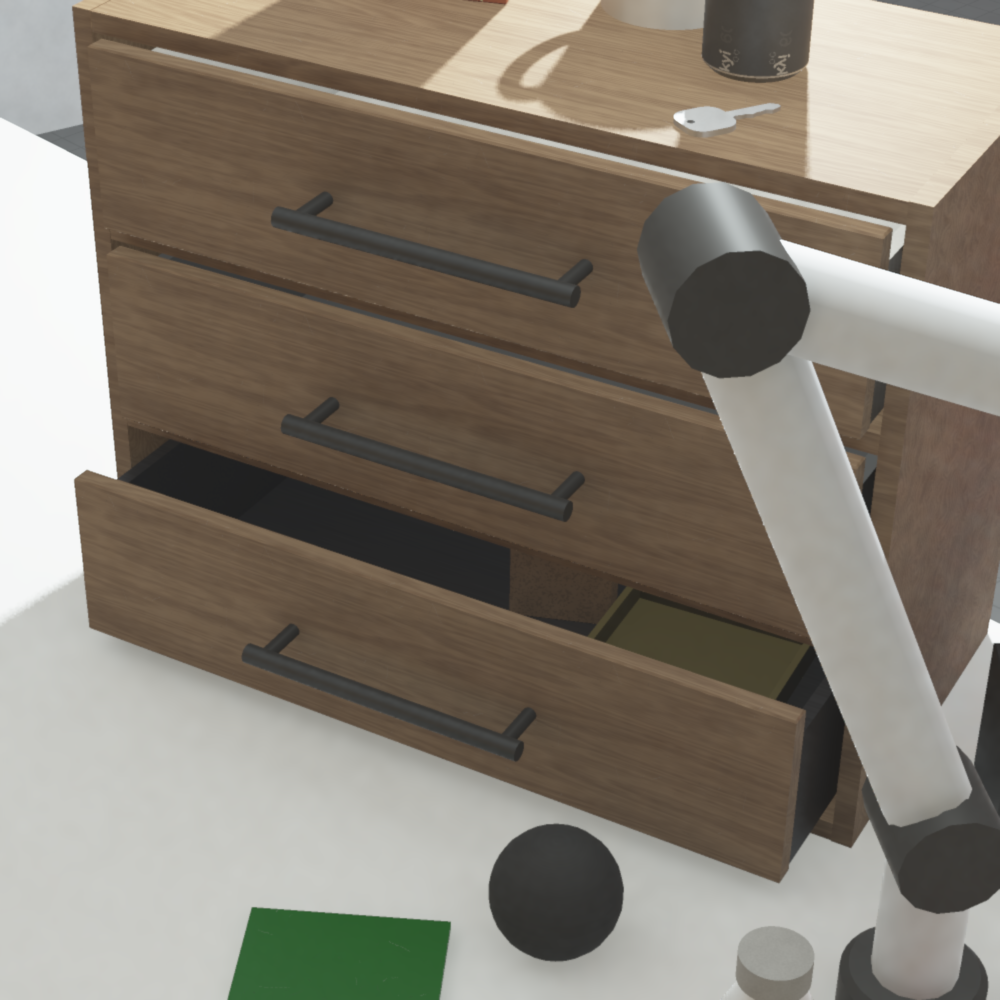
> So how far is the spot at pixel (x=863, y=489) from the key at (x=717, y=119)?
That's roughly 190mm.
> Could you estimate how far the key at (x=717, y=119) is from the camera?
Close to 1055mm.
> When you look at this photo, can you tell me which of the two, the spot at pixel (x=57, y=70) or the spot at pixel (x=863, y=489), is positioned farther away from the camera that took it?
The spot at pixel (x=57, y=70) is further away.
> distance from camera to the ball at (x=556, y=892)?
About 1076mm.
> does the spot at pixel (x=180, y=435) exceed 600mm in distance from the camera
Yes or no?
Yes.
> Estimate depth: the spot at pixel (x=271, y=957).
Approximately 1109mm.
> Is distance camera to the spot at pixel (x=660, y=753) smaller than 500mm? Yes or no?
No.
